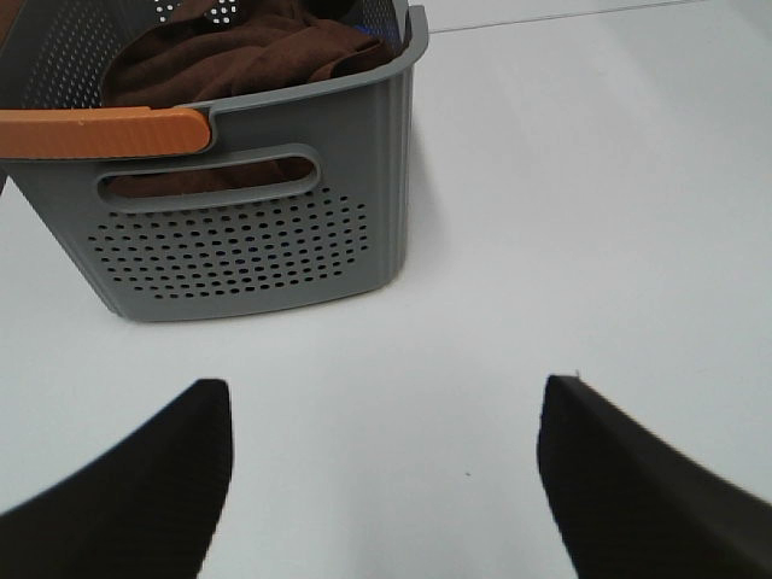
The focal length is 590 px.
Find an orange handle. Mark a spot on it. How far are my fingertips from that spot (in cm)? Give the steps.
Where the fingertips would meet: pixel (383, 419), depth ≈ 12.1 cm
Orange handle: pixel (103, 129), depth ≈ 29.0 cm
Forward = object depth − fingertip depth = 29.0 − 12.1 = 16.9 cm
Right of the fingertips ≈ -13.5 cm
Down from the fingertips ≈ -9.6 cm
Total distance = √(forward² + right² + down²) = √(16.9² + (-13.5)² + (-9.6)²) = 23.7 cm
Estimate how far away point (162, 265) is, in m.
0.387
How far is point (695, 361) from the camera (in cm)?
40.9
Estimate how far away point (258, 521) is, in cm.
35.0
